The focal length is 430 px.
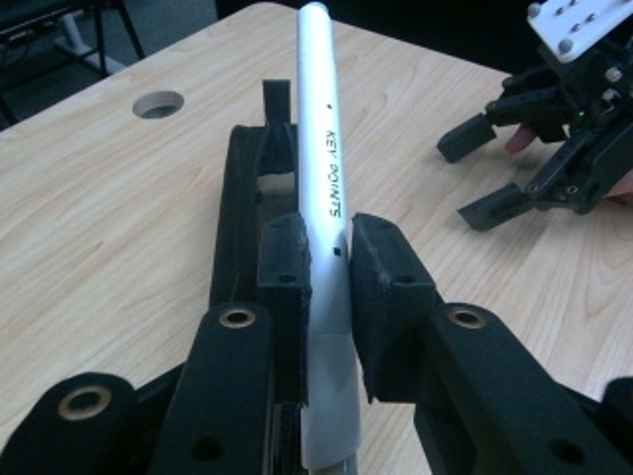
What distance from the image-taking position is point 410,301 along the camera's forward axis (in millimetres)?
77

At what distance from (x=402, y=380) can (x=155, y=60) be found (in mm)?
482

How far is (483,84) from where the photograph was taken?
1.419 feet

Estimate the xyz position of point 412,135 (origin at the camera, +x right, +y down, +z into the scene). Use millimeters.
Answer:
(82, -88, 379)

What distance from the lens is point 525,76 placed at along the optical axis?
31.6cm

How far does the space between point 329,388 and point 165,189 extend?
277 millimetres

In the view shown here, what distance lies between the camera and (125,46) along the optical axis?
1.70 metres

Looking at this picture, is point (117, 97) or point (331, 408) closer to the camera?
point (331, 408)

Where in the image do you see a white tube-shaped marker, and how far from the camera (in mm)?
[317, 149], 119 mm

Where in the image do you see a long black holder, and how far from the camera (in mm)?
[238, 198], 233 mm

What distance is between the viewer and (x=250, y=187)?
0.771ft

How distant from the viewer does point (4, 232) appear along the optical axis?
29.7cm

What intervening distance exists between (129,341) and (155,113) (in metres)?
0.26

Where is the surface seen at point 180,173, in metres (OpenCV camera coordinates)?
(-0.111, -0.052, 0.343)

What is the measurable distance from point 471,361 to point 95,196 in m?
0.33

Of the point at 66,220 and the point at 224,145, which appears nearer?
the point at 66,220

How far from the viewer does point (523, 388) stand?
0.192 feet

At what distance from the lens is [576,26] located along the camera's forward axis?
234 mm
